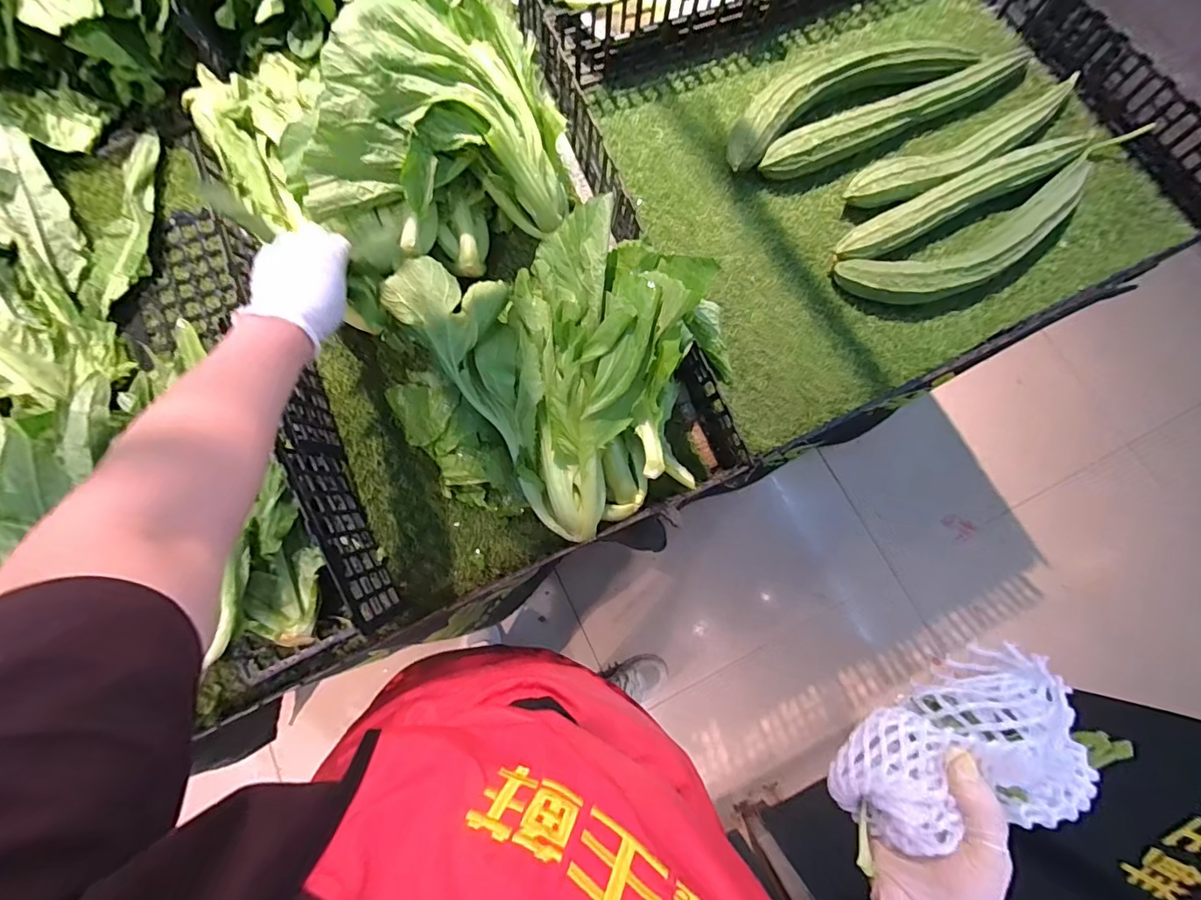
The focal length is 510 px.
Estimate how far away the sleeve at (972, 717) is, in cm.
34.2
